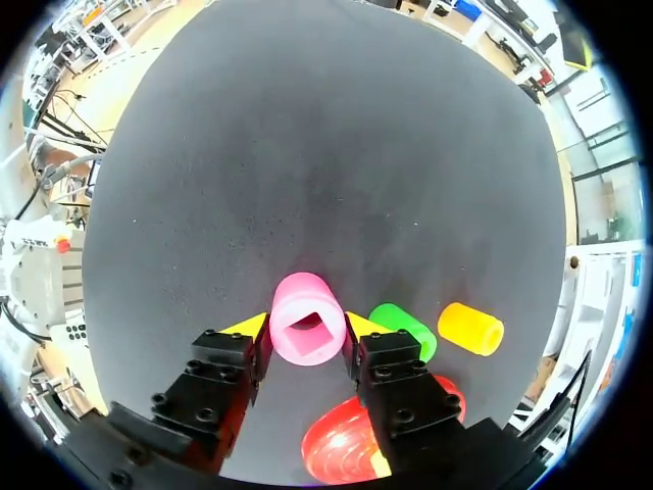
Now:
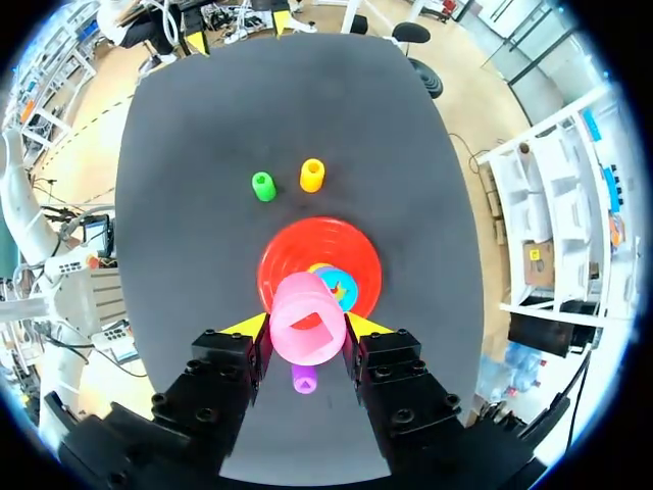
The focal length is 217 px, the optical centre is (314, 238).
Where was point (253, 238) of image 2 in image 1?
[329, 388]
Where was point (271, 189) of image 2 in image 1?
hidden
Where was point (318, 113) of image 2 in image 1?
[497, 190]
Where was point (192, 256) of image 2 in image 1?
hidden
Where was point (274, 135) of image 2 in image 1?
[437, 199]
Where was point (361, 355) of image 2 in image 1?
on the gripper
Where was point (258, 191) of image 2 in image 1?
hidden
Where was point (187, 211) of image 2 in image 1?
[204, 284]
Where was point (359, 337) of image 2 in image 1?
on the gripper
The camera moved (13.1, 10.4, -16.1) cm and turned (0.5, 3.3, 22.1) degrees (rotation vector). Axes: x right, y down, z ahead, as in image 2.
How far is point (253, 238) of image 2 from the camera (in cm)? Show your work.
In image 1: (329, 388)
Lens distortion: too large to triangulate
Estimated depth ≈ 29.7 cm
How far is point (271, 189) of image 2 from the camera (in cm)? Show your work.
In image 1: hidden, so can't triangulate
Estimated depth ≈ 27.3 cm
